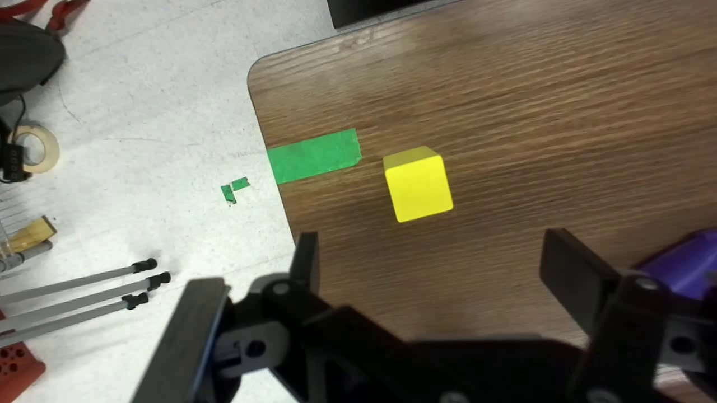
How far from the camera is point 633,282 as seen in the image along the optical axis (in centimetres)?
11.9

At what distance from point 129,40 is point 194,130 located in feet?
0.770

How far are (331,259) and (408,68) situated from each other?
137 mm

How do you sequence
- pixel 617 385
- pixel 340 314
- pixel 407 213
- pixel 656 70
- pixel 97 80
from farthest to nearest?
pixel 97 80
pixel 656 70
pixel 407 213
pixel 340 314
pixel 617 385

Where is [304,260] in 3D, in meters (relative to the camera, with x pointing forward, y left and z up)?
(0.133, 0.018, -0.019)

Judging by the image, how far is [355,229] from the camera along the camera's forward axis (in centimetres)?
28.1

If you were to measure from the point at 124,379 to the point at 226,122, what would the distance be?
2.485ft

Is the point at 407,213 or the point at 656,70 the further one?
the point at 656,70

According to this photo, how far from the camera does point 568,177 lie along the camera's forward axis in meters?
0.266

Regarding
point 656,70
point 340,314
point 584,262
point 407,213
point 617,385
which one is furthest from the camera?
point 656,70

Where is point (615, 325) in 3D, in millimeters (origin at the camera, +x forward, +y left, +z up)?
(92, -57, -27)

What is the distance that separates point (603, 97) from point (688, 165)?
0.072 meters

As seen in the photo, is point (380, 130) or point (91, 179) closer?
point (380, 130)

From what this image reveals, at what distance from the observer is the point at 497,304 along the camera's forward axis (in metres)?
0.291

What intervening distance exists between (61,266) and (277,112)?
1.077m

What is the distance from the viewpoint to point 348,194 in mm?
275

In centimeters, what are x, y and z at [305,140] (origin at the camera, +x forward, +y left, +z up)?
(26.8, 3.6, 4.1)

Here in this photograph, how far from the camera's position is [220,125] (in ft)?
3.056

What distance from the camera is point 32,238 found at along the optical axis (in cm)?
101.4

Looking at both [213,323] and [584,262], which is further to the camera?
[584,262]

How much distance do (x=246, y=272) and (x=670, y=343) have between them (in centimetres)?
98.1

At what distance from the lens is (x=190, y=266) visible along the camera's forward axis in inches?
39.91

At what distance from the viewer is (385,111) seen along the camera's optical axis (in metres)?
0.261
